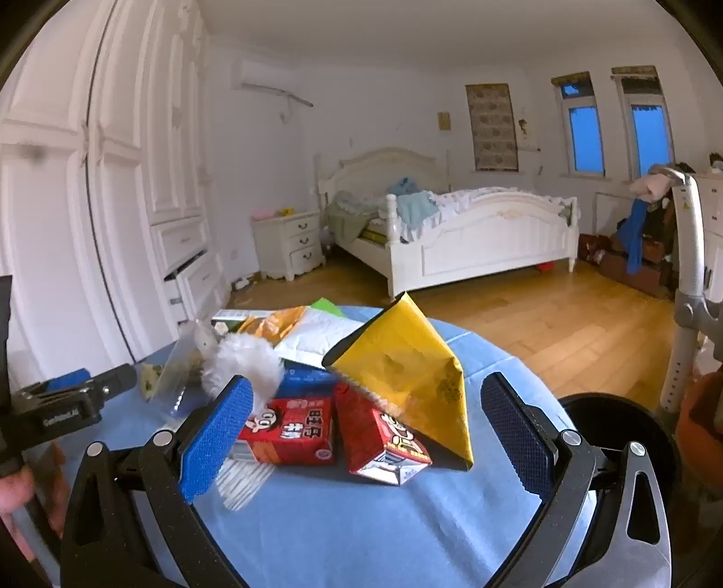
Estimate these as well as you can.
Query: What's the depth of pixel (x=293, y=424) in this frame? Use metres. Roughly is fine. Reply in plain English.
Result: Relative to the camera, pixel (x=293, y=424) sits at a depth of 0.2 m.
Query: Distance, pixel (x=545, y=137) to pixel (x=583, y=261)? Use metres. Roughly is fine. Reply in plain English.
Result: The direct distance between pixel (x=545, y=137) and pixel (x=583, y=261) works out to 1.8 m.
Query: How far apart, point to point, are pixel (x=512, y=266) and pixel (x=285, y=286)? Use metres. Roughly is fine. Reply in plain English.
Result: Measured point to point, pixel (x=512, y=266) and pixel (x=285, y=286) are 1.9 m apart.
